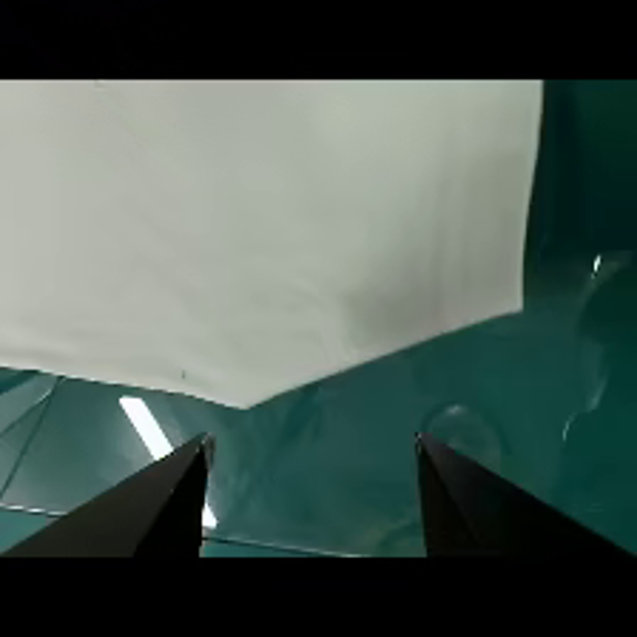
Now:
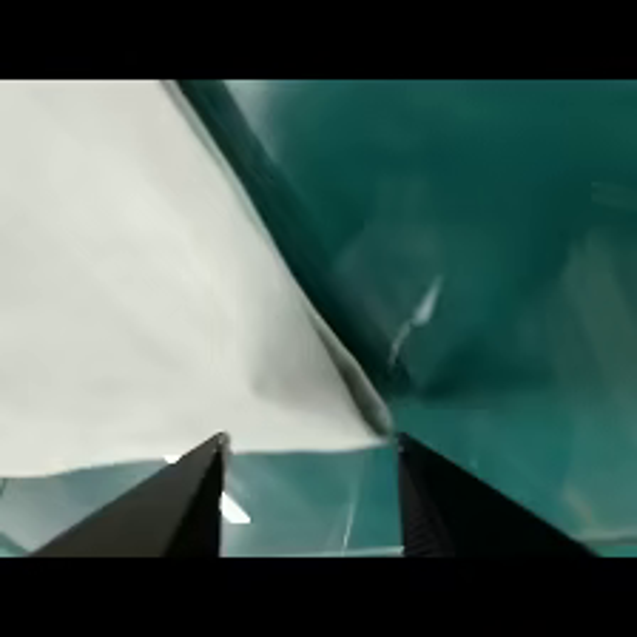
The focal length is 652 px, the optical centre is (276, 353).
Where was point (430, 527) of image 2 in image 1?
on the gripper
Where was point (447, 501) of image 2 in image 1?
on the gripper
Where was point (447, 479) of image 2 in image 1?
on the gripper
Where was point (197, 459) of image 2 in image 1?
on the gripper
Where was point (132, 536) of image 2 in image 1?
on the gripper
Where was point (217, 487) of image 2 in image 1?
on the gripper
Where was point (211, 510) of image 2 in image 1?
on the gripper
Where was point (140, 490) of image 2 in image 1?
on the gripper
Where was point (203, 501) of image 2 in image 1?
on the gripper
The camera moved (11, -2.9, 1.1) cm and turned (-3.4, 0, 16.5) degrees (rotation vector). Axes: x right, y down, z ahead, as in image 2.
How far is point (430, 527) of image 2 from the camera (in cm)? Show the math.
Match in image 1: it moves with the camera, so can't triangulate
Depth ~ 13.4 cm
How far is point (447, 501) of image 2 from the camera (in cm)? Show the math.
Match in image 1: it moves with the camera, so can't triangulate
Depth ~ 12.4 cm
